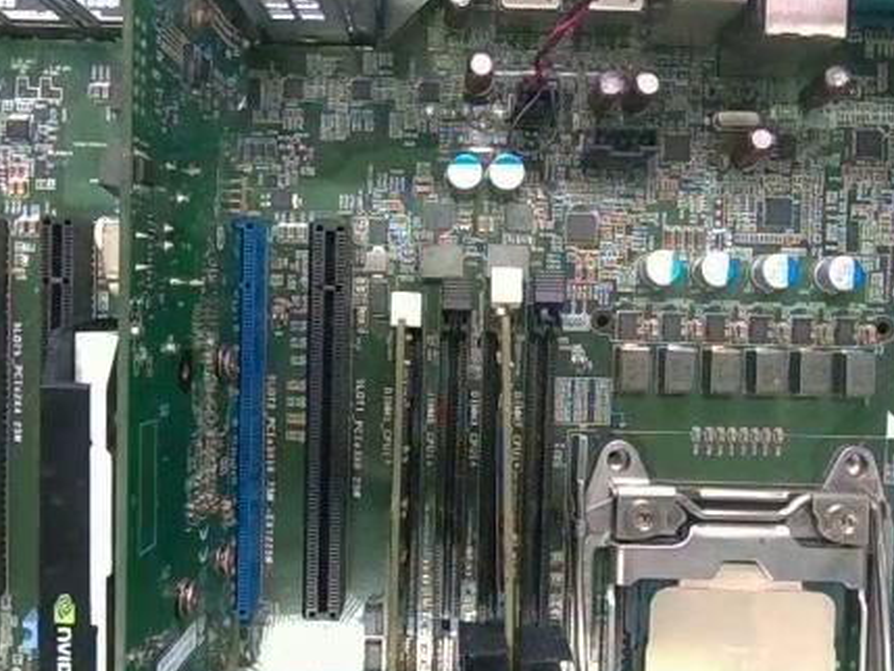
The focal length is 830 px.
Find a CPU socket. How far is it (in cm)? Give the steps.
Pixel: (740, 630)
Opposite edges: (571, 601), (892, 609)
Apparent span = √((892 - 571)² + (609 - 601)²) = 321 px
True span ≈ 7.5 cm
Depth = focal length · true span / apparent span = 830 · 7.5 / 321 = 19.4 cm
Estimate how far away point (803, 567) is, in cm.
18.8
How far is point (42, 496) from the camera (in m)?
0.12
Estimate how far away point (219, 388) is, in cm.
16.7
